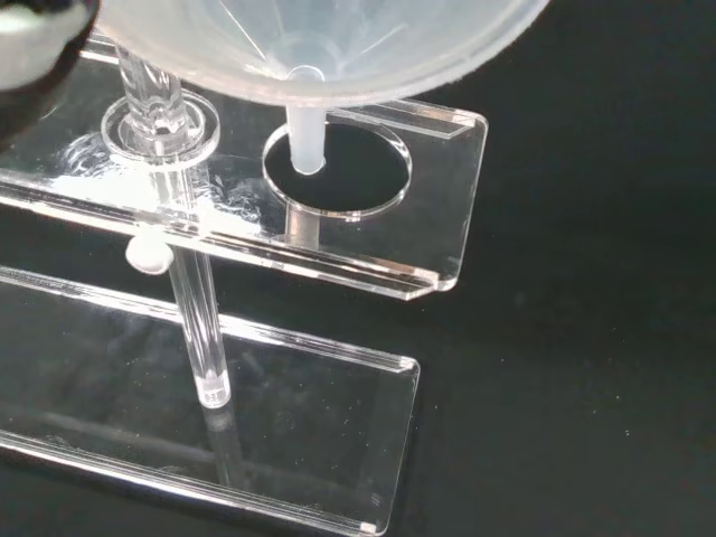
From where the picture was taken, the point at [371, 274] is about 0.186 m away.
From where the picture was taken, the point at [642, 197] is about 0.473 m away.
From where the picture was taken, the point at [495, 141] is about 0.501 m away.
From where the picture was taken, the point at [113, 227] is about 0.196 m away.
